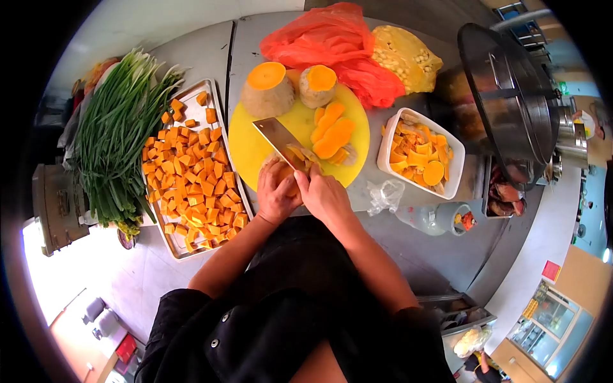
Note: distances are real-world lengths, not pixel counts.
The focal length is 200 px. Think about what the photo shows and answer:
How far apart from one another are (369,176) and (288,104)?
13.49 inches

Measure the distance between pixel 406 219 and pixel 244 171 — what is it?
1.083 m

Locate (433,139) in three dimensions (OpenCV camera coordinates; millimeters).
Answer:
(371, -215, 550)

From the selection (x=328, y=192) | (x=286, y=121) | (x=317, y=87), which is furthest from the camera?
(x=286, y=121)

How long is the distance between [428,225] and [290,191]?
99.1 centimetres

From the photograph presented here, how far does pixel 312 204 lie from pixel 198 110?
53.7 centimetres

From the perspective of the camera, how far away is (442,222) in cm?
100.0

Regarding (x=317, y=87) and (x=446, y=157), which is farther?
(x=446, y=157)

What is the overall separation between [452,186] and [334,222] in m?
0.524

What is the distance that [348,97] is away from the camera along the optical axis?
1.729ft

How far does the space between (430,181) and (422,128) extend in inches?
7.07

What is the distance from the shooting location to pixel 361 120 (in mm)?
550

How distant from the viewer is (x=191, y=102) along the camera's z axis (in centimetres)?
51.6

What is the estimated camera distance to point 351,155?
0.565m

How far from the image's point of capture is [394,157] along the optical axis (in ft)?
1.848

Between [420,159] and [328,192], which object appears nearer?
[328,192]

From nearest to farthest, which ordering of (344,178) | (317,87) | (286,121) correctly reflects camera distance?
(317,87) < (286,121) < (344,178)

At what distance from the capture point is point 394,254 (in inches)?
68.74

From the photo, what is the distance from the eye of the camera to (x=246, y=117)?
49.7 cm

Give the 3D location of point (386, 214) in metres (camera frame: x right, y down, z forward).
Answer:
(0.529, 0.081, 1.546)

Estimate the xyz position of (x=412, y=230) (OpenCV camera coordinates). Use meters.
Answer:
(0.805, 0.238, 1.609)

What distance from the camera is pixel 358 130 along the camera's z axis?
555 mm
